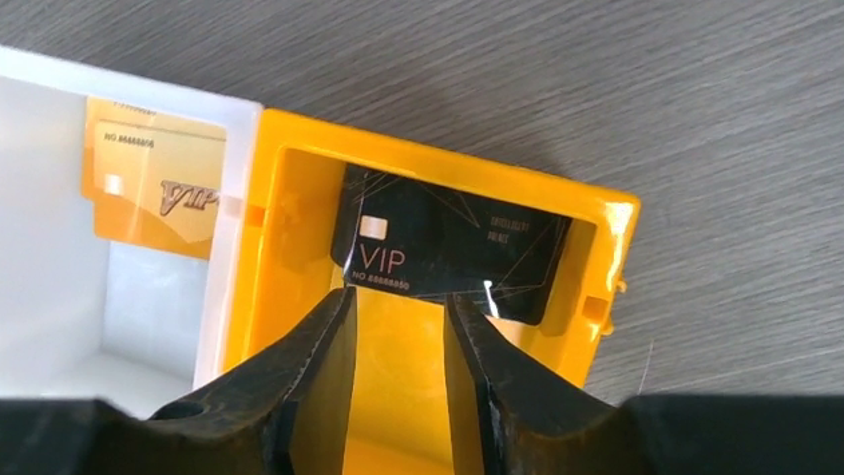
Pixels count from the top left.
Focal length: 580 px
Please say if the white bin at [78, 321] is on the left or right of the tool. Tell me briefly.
Looks like left.
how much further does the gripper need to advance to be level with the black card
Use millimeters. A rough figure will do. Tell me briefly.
About 70 millimetres, forward only.
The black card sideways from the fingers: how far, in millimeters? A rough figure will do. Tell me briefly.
Roughly 14 millimetres to the right.
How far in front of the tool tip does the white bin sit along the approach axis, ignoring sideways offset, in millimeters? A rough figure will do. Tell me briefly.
71 millimetres.
